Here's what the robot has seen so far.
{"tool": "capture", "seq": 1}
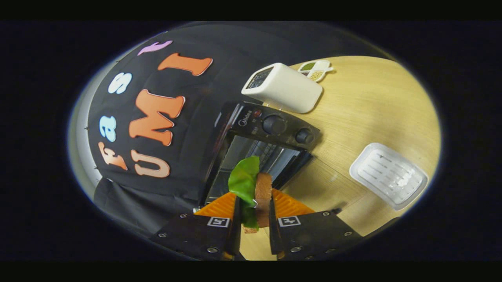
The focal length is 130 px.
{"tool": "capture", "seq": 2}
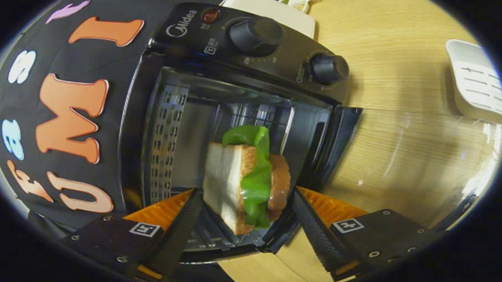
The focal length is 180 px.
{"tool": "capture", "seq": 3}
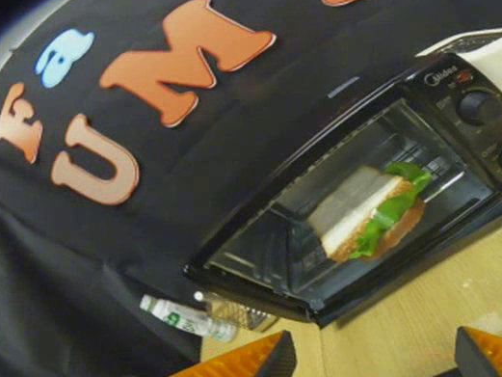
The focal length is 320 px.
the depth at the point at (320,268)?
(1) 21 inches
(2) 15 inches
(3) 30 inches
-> 2
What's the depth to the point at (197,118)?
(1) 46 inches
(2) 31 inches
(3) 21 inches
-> 2
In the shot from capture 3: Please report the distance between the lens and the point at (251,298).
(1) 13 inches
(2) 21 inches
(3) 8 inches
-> 1
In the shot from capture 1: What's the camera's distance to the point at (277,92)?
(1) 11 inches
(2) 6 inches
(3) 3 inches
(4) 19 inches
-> 1
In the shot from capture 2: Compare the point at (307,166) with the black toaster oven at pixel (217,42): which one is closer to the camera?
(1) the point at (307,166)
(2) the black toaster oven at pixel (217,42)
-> 2
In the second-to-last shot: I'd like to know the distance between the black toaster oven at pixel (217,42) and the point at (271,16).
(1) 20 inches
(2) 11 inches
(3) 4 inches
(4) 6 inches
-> 4
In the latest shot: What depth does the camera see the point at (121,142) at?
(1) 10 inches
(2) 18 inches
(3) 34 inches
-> 3
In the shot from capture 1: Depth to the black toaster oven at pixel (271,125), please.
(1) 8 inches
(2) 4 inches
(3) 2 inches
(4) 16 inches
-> 1
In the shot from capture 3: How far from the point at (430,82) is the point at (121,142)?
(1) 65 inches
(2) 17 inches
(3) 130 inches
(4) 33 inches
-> 4
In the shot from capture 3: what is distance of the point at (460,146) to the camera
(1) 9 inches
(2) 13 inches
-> 1
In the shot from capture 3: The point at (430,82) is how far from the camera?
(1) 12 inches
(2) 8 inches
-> 2
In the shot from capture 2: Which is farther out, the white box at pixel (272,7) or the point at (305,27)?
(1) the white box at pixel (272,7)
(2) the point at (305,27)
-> 2
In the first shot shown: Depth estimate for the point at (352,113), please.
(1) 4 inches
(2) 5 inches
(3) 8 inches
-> 3
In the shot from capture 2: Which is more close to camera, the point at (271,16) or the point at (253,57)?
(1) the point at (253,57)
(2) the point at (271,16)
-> 1
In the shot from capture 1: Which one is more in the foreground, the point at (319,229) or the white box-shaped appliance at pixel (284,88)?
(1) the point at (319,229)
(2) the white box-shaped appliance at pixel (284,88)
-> 1
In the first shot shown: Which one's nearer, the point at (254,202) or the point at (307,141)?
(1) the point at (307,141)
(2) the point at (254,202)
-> 2
